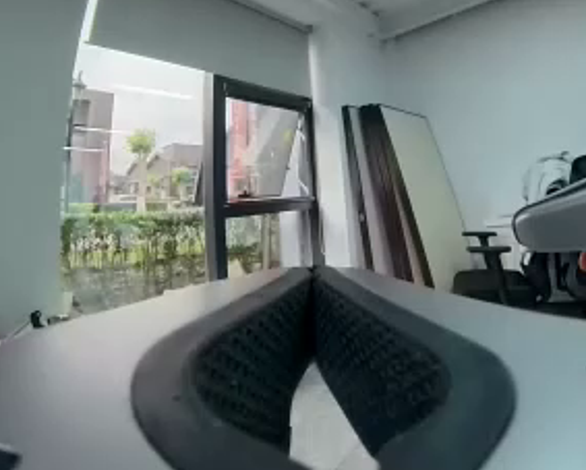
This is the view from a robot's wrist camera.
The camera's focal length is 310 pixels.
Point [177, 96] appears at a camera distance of 6 feet.
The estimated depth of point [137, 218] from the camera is 6 feet.
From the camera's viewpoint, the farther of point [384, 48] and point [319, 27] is point [384, 48].
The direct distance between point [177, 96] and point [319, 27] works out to 5 feet.
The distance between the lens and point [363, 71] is 9 feet.
